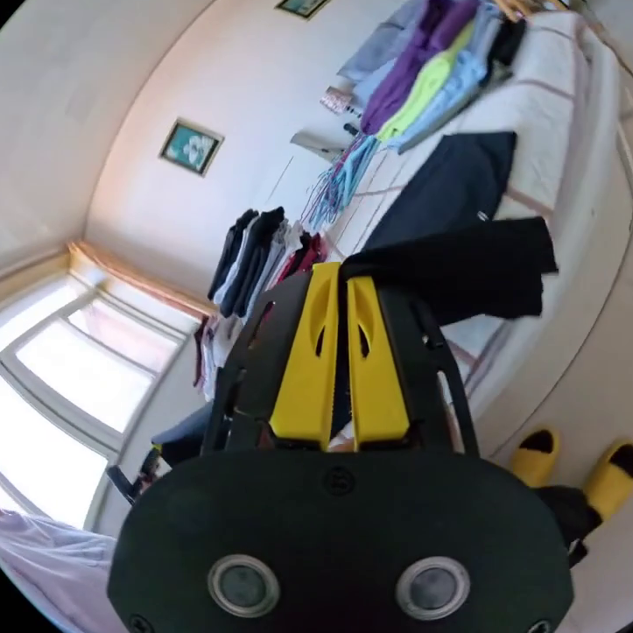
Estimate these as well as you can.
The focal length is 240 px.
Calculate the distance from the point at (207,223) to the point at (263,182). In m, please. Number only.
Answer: 0.70
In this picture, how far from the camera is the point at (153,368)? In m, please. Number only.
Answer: 1.87
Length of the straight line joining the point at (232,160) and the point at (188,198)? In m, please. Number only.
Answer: 0.58
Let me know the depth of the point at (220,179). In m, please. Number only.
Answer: 2.10
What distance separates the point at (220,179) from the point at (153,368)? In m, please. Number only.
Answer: 1.85
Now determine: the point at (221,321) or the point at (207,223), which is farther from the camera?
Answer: point at (207,223)
